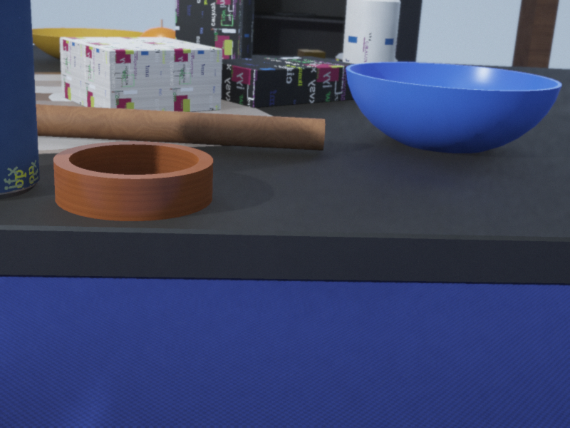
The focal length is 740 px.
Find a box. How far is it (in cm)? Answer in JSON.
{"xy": [141, 73], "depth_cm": 68.2}
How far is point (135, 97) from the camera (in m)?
0.684
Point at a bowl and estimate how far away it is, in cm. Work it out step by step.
Location: (450, 108)
Edges: (355, 100), (544, 116)
Size in pixels = sqrt((544 - 355)^2 + (116 - 100)^2) = 190 px
Real size: about 15.2 cm
Distance = focal length * real size / size in pixels = 740 * 15.2 / 190 = 59.2 cm
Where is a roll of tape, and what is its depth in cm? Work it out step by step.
Location: (133, 189)
Edges: (55, 181), (212, 181)
Size in pixels = 212 - 55 = 157 px
Real size: about 8.9 cm
Distance = focal length * real size / size in pixels = 740 * 8.9 / 157 = 41.9 cm
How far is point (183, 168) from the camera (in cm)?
47.0
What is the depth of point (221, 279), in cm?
40.6
